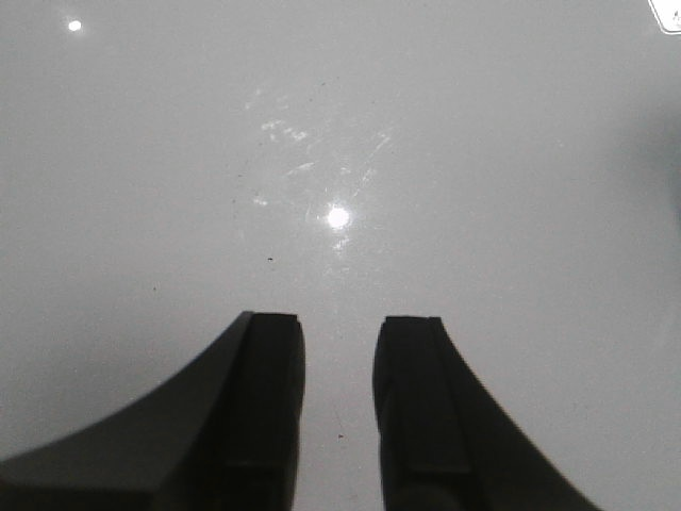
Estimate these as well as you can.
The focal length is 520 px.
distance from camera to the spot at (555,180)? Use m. approximately 0.336 m
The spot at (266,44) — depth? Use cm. approximately 42.7 cm
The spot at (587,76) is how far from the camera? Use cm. approximately 37.5 cm
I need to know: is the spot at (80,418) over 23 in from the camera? no
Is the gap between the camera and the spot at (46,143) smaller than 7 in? no
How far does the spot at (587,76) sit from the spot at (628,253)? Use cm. approximately 14.2 cm
